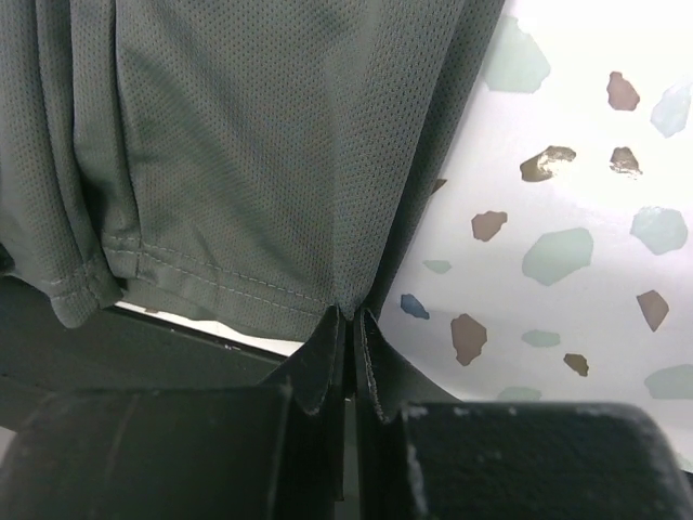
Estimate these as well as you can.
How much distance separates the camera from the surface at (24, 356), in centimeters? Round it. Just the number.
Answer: 22
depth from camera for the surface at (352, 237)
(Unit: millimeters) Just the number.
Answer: 123
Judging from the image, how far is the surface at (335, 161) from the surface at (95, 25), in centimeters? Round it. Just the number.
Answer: 8
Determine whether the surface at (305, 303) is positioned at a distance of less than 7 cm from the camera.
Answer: nope
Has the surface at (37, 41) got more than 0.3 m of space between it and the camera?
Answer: nope
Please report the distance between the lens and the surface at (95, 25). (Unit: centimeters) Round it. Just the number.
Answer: 12
